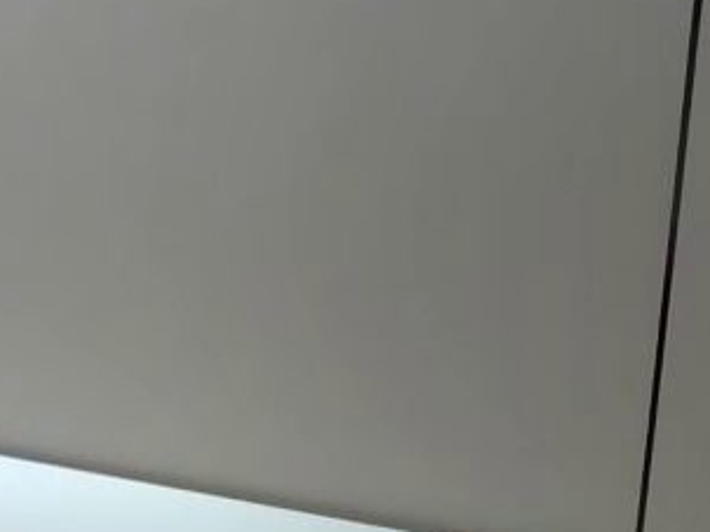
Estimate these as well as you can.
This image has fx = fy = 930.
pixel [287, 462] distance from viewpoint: 0.628 m
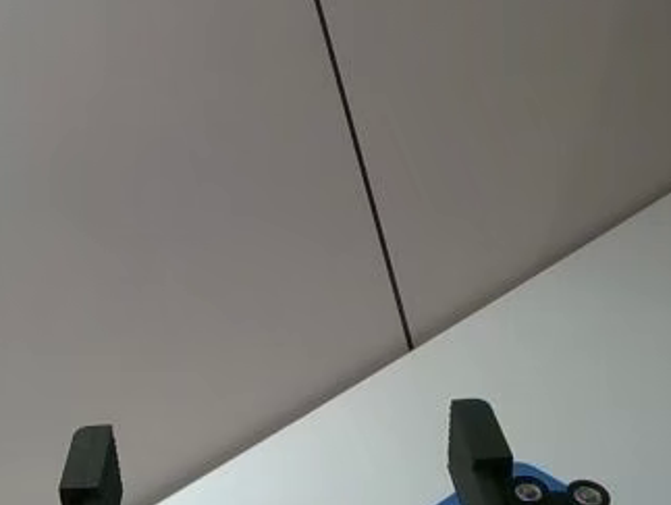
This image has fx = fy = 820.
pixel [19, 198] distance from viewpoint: 0.454 m
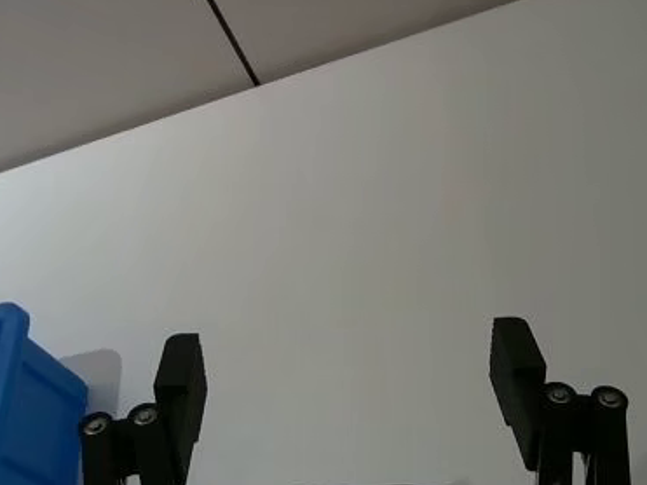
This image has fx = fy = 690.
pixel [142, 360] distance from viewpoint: 0.390 m
